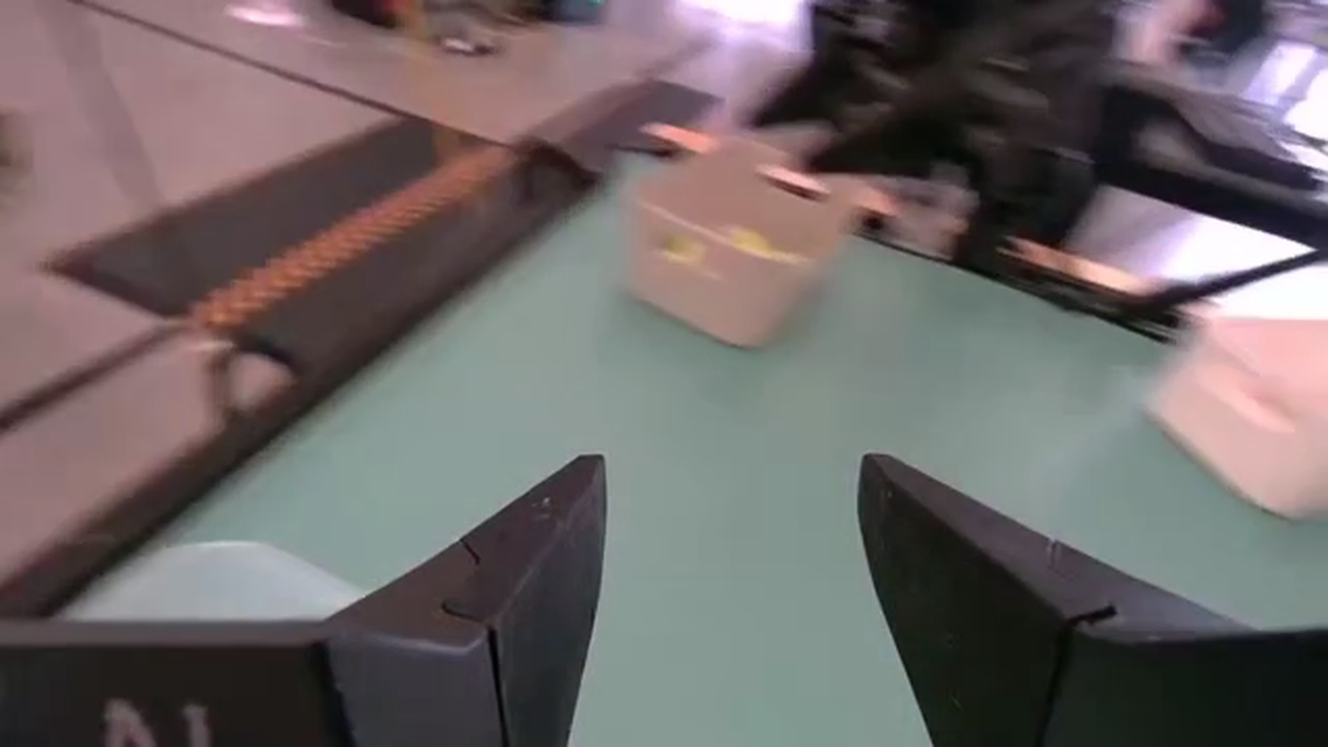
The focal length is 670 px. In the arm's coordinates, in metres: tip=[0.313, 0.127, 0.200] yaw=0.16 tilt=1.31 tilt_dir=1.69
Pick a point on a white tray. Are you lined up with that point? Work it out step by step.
White tray: at (737, 250)
Spot straight below the gripper: below the image
Error right in the image ≈ 0.051 m
Error up in the image ≈ 0.337 m
Image right, in the arm's axes = (cos(yaw), sin(yaw)) = (cos(0.16), sin(0.16)) = (0.987, 0.159)
Image up, in the arm's axes = (-sin(yaw), cos(yaw)) = (-0.159, 0.987)
Move = error right × image right + error up × image up = 0.051 × (0.987, 0.159) + 0.337 × (-0.159, 0.987) = (-0.003, 0.341) m
New position = tip + move = (0.313, 0.127) + (-0.003, 0.341) = (0.310, 0.468) m
Length of the move = √((-0.003)² + 0.341²) = 0.341 m
Lined up (within 0.02 m)? 0.341 ≥ 0.02, so no
